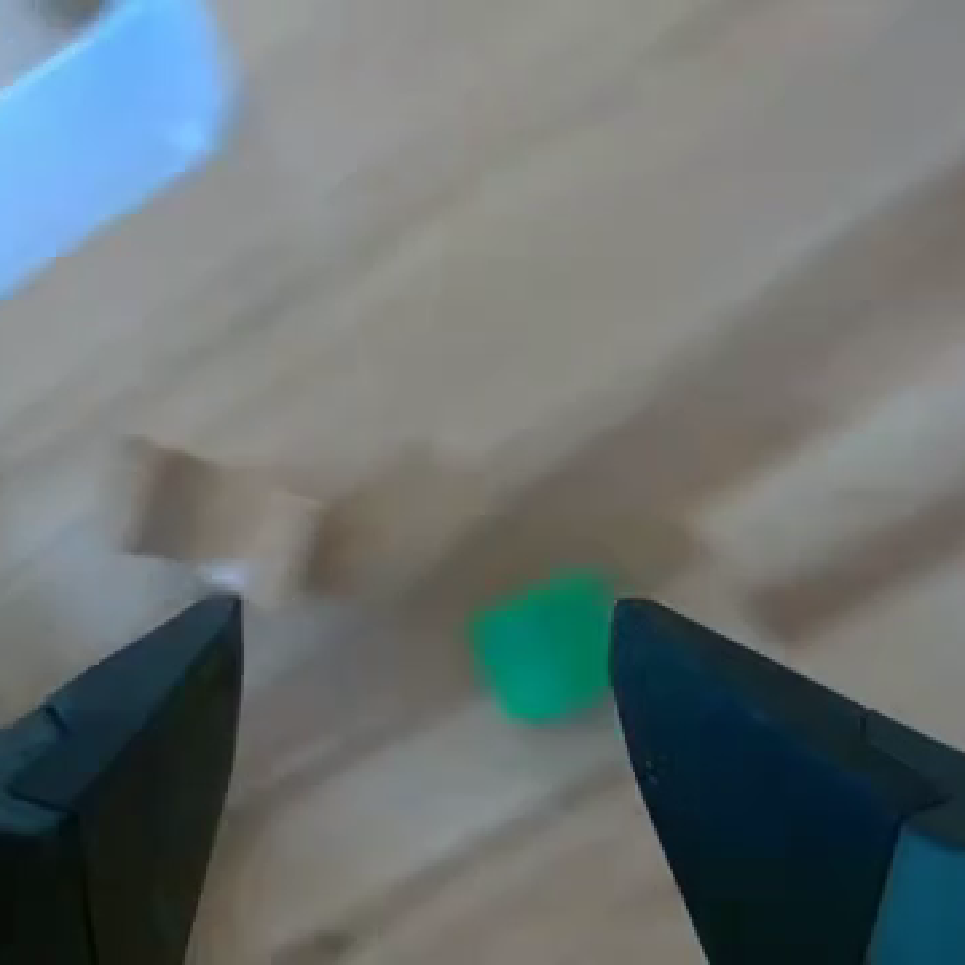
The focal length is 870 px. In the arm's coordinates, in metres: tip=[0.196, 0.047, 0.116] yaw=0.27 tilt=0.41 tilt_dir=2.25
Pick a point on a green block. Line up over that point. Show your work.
Green block: pixel (540, 644)
Where the gripper would land: (486, 572)
Gap right in the image ≈ 0.015 m
Gap up in the image ≈ -0.018 m
Image right, in the arm's axes = (cos(yaw), sin(yaw)) = (cos(0.27), sin(0.27)) = (0.964, 0.267)
Image up, in the arm's axes = (-sin(yaw), cos(yaw)) = (-0.267, 0.964)
Move = gap right · image right + gap up · image up = 0.015 · (0.964, 0.267) + (-0.018) · (-0.267, 0.964) = (0.019, -0.013) m
New position = tip + move = (0.196, 0.047) + (0.019, -0.013) = (0.215, 0.034) m
Length of the move = √(0.019² + (-0.013)²) = 0.023 m
Lined up to begin with (within 0.02 m)? 0.023 ≥ 0.02, so no
